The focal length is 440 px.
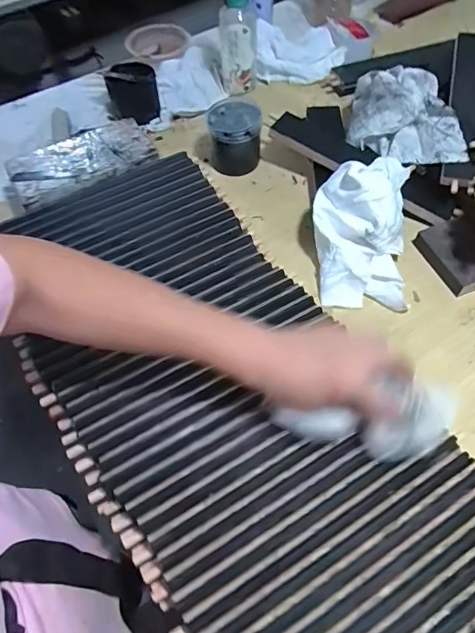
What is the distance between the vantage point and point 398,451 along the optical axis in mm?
400

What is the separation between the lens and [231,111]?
0.648 metres

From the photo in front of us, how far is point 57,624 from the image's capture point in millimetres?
332

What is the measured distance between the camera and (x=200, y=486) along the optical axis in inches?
15.67

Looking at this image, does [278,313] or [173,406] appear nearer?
[173,406]

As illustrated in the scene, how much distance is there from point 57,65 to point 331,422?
147.9cm

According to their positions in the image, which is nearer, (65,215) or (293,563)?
(293,563)

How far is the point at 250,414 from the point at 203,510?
0.317 feet

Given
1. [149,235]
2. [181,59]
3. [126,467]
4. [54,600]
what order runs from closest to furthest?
[54,600]
[126,467]
[149,235]
[181,59]

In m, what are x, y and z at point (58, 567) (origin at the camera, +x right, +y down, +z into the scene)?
(-0.145, 0.205, 0.358)

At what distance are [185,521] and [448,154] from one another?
57.6 cm

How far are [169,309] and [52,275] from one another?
9.1 cm

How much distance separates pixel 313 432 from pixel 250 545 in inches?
4.30

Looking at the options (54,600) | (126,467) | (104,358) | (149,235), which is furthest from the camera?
(149,235)

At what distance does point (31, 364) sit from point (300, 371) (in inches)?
11.63

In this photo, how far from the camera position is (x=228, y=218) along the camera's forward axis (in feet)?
1.871

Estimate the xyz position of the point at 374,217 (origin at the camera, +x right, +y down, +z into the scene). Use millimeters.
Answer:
(168, -121, 540)

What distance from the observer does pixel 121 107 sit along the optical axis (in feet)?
2.474

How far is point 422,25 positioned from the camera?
3.129 feet

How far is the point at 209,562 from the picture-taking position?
1.202 feet

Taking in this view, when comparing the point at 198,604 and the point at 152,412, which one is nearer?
the point at 198,604

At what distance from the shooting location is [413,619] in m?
0.344

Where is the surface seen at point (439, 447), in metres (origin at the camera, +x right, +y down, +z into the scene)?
(0.189, 0.123, 0.412)
